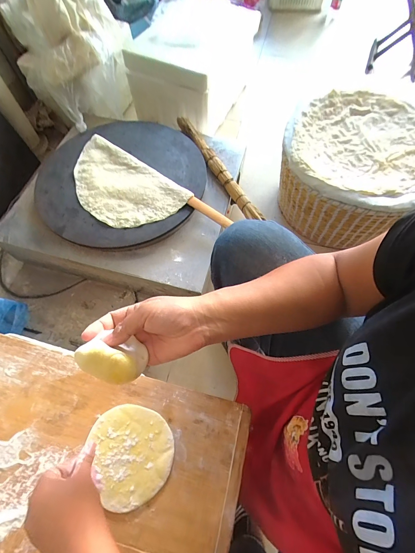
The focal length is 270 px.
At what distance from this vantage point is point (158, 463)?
1.404 ft

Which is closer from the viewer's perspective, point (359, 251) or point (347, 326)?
point (359, 251)

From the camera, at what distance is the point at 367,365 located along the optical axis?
26.0cm

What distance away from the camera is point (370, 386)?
0.827 ft

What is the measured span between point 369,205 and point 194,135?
606mm

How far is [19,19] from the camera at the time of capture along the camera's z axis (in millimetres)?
1006

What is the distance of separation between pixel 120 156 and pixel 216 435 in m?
0.84

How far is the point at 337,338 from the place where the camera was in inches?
17.04

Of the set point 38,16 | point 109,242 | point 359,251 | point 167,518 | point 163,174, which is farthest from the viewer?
point 38,16

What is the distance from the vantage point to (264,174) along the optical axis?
0.97 metres

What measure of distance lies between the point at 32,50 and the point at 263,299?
141.1 centimetres

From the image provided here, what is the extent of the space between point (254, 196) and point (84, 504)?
3.261 feet

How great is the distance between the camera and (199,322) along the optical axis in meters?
0.31

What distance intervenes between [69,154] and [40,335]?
0.60 m

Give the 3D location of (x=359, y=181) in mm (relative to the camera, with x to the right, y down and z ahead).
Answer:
(415, -260, 731)

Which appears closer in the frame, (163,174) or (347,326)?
(347,326)

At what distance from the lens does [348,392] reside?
26.8cm

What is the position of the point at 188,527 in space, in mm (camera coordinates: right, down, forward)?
(-29, 377, 402)

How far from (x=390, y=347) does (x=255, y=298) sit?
143 millimetres

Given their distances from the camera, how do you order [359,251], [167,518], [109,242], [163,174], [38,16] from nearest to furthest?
[359,251] → [167,518] → [109,242] → [163,174] → [38,16]

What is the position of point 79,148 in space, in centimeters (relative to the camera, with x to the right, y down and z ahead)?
(-43.4, -43.4, 91.0)

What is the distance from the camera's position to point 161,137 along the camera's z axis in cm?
92.4

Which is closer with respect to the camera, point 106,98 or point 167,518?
point 167,518
